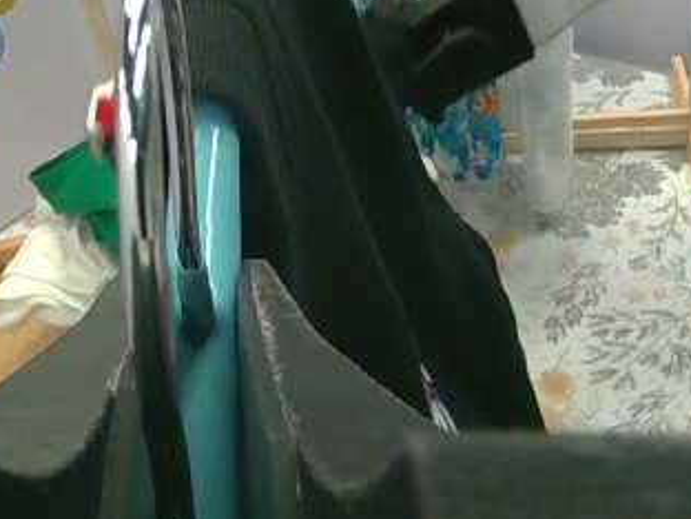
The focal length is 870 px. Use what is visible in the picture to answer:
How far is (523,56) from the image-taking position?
0.467 meters

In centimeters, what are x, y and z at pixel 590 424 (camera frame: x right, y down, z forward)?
(17.9, 12.1, 69.7)

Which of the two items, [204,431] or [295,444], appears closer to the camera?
[295,444]

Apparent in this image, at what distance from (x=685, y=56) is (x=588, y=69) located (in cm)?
10.6

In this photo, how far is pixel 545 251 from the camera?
836 mm

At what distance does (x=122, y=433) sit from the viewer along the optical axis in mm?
79

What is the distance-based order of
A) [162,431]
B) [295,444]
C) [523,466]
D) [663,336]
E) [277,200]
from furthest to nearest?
[663,336] > [277,200] > [162,431] > [295,444] > [523,466]

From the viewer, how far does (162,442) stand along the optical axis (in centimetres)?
10.2

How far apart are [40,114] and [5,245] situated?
19.7 centimetres

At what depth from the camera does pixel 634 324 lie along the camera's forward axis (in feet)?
2.503

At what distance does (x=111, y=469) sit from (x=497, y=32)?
1.370ft

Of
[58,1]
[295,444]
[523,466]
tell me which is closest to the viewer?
[523,466]

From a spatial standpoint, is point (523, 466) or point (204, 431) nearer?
point (523, 466)

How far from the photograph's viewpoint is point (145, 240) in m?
0.103

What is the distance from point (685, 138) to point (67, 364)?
90.9cm

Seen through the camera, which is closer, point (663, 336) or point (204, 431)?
point (204, 431)

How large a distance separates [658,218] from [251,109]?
0.761 metres

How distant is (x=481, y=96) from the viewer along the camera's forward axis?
2.272 ft

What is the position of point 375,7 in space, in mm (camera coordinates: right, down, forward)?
(17, -140, 480)

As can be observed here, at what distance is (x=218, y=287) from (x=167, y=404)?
0.099 ft

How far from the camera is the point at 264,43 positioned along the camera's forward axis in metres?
0.175

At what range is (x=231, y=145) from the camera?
14.9cm

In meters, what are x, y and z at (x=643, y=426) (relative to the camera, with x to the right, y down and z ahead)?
(0.215, 0.120, 0.692)
